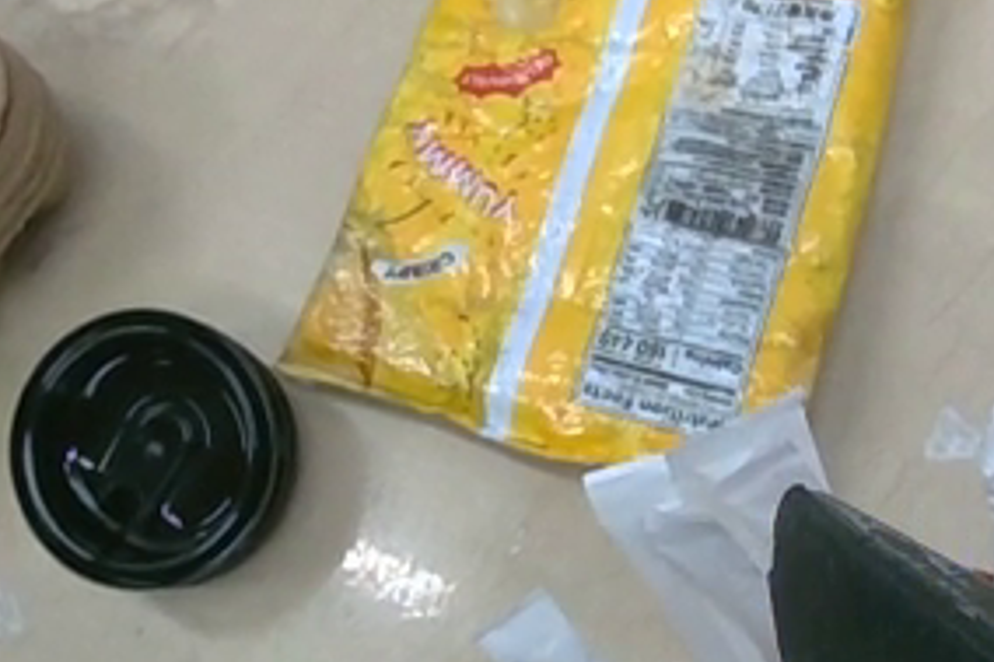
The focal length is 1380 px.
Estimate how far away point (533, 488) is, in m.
0.451
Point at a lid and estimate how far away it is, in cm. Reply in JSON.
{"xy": [152, 422], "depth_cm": 45.8}
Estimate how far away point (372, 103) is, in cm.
51.4
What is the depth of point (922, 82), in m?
0.456
